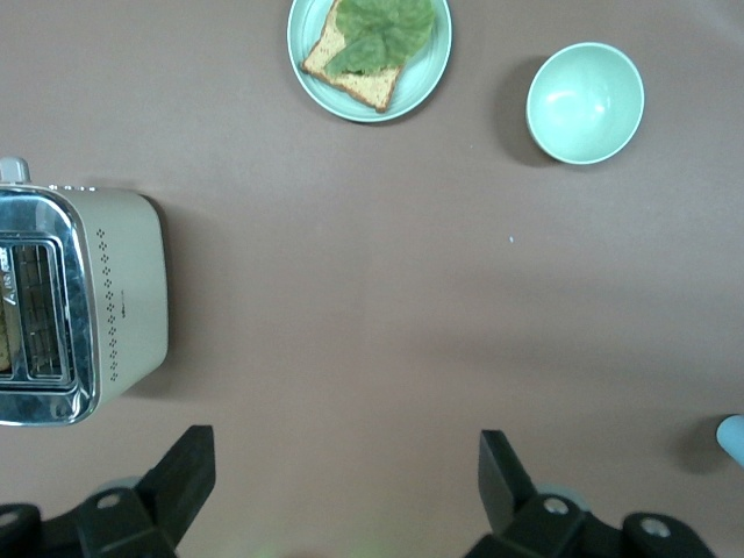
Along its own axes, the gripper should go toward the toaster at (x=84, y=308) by 28.4 cm to the left and 1.2 cm up.
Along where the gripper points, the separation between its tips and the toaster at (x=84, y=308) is 28.8 cm.
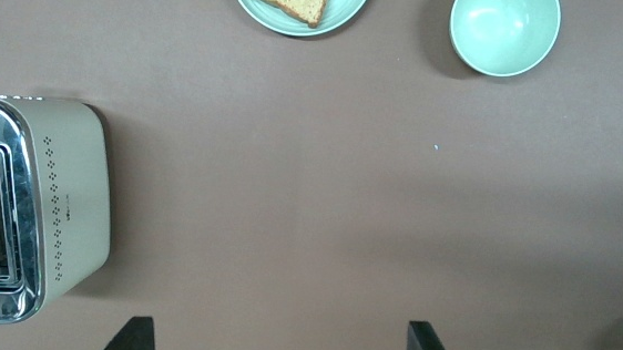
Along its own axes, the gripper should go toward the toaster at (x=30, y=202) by 28.4 cm to the left and 1.6 cm up.
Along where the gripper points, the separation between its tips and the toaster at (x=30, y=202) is 28.9 cm.
